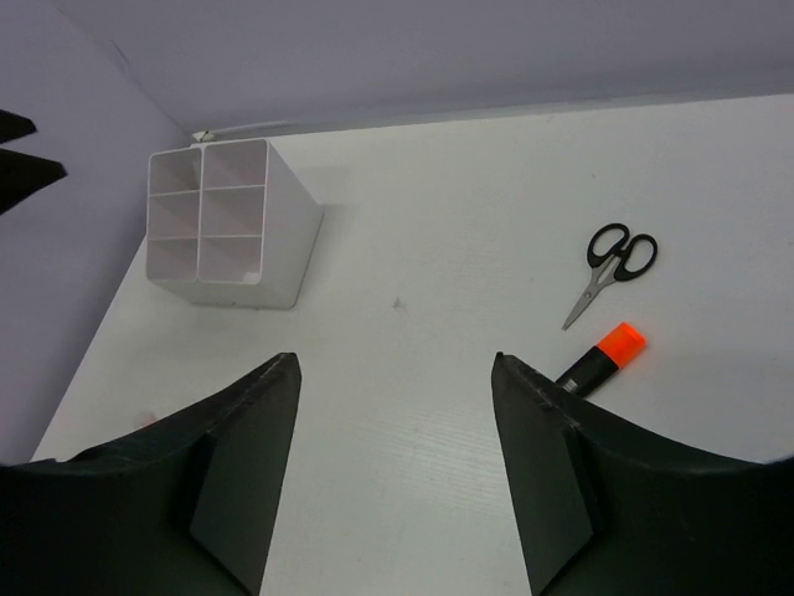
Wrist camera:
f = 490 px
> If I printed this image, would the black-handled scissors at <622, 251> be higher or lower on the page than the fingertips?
higher
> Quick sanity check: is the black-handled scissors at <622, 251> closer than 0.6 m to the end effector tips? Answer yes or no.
yes
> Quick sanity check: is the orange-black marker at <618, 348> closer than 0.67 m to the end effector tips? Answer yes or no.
yes
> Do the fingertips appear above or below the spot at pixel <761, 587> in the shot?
above
